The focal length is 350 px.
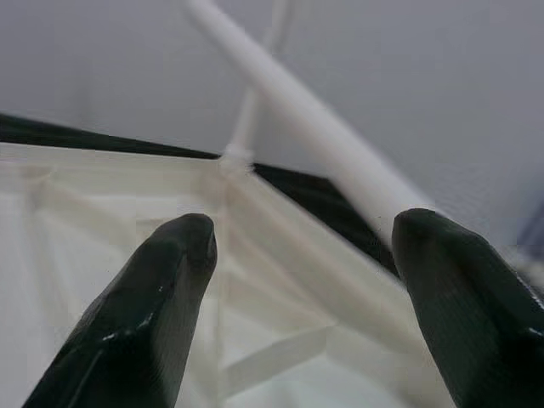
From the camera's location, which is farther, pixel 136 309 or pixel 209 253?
pixel 209 253

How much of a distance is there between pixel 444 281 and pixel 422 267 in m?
0.010

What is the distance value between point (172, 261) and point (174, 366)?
0.021m

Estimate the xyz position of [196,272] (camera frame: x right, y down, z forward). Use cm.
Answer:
(-1.8, 1.5, 8.0)

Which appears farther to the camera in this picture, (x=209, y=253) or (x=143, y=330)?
(x=209, y=253)

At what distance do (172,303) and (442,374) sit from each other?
2.30 inches

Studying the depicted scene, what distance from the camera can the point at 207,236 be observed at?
0.088 meters

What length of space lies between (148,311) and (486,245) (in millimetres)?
68

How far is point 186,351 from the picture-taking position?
7.8 cm

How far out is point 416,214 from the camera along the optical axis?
0.093 meters

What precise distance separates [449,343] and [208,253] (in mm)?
57

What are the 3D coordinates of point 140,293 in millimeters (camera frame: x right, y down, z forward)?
(-24, 15, 62)

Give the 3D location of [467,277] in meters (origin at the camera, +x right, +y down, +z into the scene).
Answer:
(0.037, 0.014, 0.067)

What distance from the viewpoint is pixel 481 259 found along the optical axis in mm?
69

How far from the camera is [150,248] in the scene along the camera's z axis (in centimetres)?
7.4

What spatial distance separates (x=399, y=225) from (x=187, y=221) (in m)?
0.057

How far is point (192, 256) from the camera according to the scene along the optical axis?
77 millimetres

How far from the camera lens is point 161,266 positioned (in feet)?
0.222

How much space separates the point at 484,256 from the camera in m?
0.070

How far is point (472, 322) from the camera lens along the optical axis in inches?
2.54
